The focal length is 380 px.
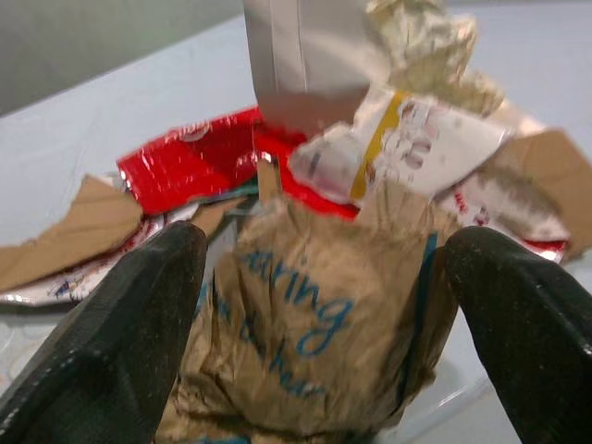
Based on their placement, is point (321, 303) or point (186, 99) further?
point (186, 99)

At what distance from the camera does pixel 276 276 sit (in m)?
0.102

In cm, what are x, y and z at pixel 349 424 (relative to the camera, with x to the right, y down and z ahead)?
(1.6, 6.0, 10.9)

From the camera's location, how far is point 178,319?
81mm

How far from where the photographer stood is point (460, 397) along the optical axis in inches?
5.39

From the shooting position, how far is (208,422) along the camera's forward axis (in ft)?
0.395

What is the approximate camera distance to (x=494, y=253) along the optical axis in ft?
0.264

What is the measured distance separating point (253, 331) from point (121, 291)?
0.175 feet

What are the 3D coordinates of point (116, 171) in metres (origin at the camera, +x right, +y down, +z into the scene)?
(-0.143, -0.039, 0.299)

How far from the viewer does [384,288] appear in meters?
0.097

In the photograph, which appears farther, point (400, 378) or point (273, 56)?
point (273, 56)

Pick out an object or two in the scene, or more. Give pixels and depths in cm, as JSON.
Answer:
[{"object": "crumpled brown paper bag", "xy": [318, 324], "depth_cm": 9.7}]

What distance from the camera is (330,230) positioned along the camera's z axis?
0.334 ft

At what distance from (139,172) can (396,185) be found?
18.9 cm

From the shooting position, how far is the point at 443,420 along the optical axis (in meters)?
0.132

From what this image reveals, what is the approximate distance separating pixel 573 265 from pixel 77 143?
0.390 metres

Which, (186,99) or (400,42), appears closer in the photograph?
(400,42)

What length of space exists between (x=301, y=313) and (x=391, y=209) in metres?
0.038
